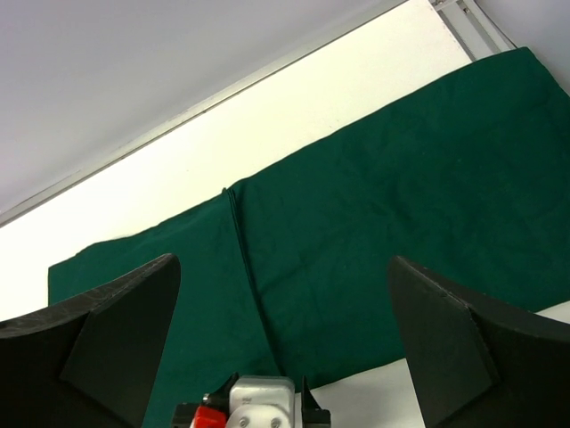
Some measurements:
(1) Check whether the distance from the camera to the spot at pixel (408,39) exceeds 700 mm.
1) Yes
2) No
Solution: 2) No
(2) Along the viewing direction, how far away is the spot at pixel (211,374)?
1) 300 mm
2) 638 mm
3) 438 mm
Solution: 3) 438 mm
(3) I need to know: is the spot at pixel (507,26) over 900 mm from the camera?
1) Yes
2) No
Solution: 2) No
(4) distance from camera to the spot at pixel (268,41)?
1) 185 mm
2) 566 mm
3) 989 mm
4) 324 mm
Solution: 2) 566 mm
